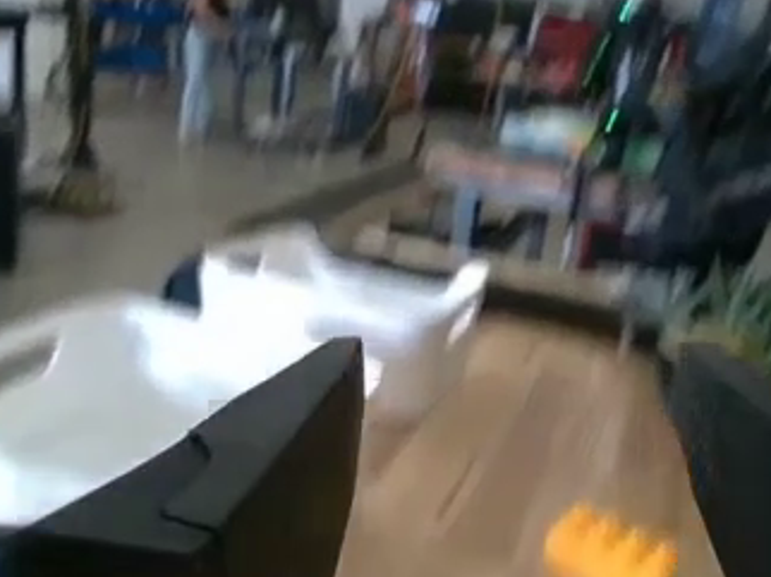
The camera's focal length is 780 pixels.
Q: to point at the yellow brick seen at (614, 559) how must the gripper move in left right and up down
Roughly is fine. Tell me briefly.
A: Just 66 mm right and 229 mm down.
Q: If we only count the gripper's forward direction, how far is the yellow brick seen at (614, 559) from the fingertips? Roughly is fine. Tell me briefly.
A: Estimated 219 mm.
